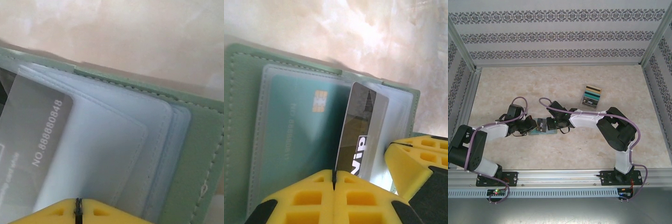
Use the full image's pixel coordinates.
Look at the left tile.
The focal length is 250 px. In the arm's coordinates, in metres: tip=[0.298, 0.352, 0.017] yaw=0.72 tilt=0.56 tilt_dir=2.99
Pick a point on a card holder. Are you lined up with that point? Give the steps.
Card holder: at (200, 152)
Spot straight below the gripper: (87, 204)
Offset right in the picture ≈ 0.041 m
Offset up in the picture ≈ 0.024 m
Picture right, in the arm's axes = (cos(yaw), sin(yaw)) = (cos(0.72), sin(0.72)) = (0.752, 0.659)
Picture up, in the arm's axes = (-sin(yaw), cos(yaw)) = (-0.659, 0.752)
Move = offset right * picture right + offset up * picture up = 0.041 * (0.752, 0.659) + 0.024 * (-0.659, 0.752) = (0.015, 0.045) m
Target = tip + move = (0.298, 0.352) + (0.015, 0.045) = (0.313, 0.397) m
Length of the move = sqrt(0.015^2 + 0.045^2) = 0.047 m
Lined up (within 0.02 m)? 0.047 >= 0.02, so no
